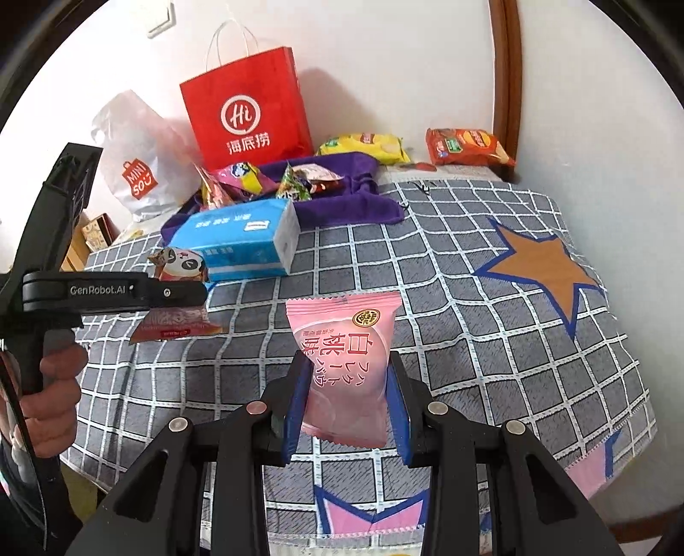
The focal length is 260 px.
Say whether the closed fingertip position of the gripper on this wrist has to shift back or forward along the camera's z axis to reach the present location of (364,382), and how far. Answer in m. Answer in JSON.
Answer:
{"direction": "back", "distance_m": 0.026}

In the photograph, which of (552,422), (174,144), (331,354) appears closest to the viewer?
(331,354)

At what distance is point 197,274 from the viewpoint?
0.586ft

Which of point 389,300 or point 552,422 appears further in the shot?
point 552,422

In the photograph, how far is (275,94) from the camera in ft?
1.196

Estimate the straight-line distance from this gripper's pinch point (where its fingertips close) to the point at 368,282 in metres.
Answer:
0.145

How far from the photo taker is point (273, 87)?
35.2 cm

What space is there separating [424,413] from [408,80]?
2.087 ft

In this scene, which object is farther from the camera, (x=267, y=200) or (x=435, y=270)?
(x=267, y=200)

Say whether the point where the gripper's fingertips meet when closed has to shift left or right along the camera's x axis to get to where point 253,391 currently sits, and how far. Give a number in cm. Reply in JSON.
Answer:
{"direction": "left", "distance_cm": 7.7}

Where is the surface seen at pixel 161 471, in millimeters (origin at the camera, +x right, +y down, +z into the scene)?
(-51, 50, 46)

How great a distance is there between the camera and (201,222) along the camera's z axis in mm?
283

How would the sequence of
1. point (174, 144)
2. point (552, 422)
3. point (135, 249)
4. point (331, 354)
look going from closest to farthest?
point (331, 354) < point (552, 422) < point (135, 249) < point (174, 144)

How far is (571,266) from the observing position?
9.40 inches

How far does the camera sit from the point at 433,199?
1.186ft

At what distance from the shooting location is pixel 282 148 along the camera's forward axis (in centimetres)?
44.8

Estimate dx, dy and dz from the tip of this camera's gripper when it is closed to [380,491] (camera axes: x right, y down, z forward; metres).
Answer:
(0.021, 0.098, 0.010)

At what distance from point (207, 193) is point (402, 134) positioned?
448 mm

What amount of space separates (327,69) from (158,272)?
0.542m

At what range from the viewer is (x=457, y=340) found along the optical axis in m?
0.199

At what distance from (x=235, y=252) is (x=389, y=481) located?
24.9 centimetres

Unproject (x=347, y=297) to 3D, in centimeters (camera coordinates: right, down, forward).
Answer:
(0.0, 0.3, 11.7)

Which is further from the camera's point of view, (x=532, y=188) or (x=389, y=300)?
(x=532, y=188)

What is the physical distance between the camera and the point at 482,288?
0.780 ft

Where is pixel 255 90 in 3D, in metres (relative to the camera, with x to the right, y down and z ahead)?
(-0.167, -0.365, 0.356)

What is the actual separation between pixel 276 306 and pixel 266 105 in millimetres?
387

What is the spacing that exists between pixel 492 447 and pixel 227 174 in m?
0.478
